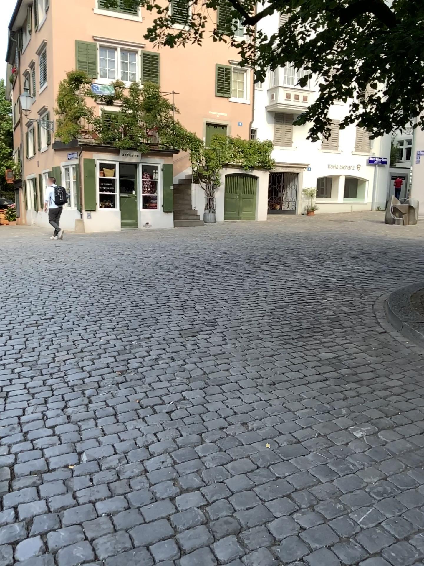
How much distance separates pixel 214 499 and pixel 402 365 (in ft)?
7.66

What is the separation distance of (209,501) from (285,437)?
2.33 ft

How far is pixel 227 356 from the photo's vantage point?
4.09 metres

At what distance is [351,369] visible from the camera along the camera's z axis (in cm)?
381

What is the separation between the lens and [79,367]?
3.87 m

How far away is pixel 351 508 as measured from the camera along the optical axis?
215 cm

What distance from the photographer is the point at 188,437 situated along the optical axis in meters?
2.76

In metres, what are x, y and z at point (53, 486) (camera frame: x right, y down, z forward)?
(-0.80, 1.02, 2.33)

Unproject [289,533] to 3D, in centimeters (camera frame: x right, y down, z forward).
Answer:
(32, 107, 199)

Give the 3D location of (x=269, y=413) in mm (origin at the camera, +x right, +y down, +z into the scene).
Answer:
(368, 859, 3053)

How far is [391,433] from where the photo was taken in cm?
279

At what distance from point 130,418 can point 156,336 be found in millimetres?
1636

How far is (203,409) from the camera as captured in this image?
3115 mm

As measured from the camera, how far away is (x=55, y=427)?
2.91 metres

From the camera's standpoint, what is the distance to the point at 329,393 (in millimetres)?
3354

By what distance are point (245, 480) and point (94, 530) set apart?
75 cm
